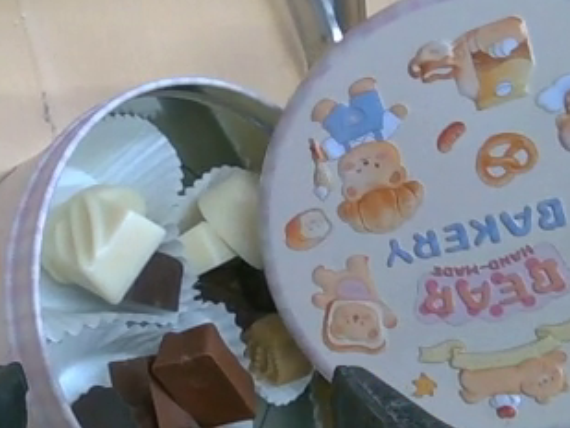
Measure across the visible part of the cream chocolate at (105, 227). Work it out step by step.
True size ~ 3.2 cm
Endpoints: (68, 284), (130, 191)
Apparent size = sqrt((130 - 68)**2 + (284 - 191)**2) = 112 px
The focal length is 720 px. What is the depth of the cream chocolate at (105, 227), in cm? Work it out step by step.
Depth = focal length * true size / apparent size = 720 * 3.2 / 112 = 20.6 cm
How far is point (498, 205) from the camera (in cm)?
19.6
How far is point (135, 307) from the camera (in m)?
0.217
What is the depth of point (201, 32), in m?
0.303
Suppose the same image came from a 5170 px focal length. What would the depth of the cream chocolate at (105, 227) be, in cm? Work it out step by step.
Depth = focal length * true size / apparent size = 5170 * 3.2 / 112 = 147.7 cm
